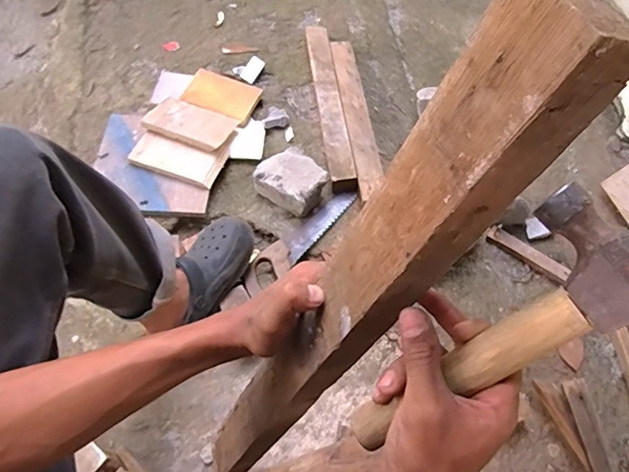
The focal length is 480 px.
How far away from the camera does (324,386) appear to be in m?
0.441

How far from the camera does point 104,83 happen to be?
1.196 meters

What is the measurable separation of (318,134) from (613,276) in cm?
93.3

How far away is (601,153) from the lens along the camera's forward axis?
1.107 m

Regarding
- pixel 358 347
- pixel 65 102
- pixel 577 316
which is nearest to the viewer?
pixel 577 316

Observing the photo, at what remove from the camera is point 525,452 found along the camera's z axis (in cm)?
79.7

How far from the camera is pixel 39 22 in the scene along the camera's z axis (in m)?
1.322

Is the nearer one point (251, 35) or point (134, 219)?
point (134, 219)

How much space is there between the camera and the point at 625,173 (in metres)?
0.986

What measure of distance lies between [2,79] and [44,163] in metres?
0.976

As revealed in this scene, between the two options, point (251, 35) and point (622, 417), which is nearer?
point (622, 417)

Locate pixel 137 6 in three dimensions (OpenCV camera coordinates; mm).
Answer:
(-502, -654, 1373)

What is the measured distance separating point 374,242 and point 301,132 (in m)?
0.871

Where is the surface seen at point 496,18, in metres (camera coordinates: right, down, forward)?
(0.080, -0.096, 0.204)

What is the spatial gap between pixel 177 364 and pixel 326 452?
429 millimetres

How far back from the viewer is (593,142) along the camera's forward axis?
1.126m

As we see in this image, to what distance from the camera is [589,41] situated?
162 millimetres

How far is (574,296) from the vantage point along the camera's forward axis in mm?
267

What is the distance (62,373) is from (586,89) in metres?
0.395

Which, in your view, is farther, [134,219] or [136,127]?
[136,127]

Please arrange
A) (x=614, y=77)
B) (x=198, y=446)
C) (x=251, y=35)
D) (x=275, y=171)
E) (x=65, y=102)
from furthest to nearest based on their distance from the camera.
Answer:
(x=251, y=35)
(x=65, y=102)
(x=275, y=171)
(x=198, y=446)
(x=614, y=77)

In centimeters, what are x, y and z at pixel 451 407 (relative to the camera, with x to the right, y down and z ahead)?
(8.1, 10.0, 28.6)

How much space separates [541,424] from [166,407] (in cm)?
63.0
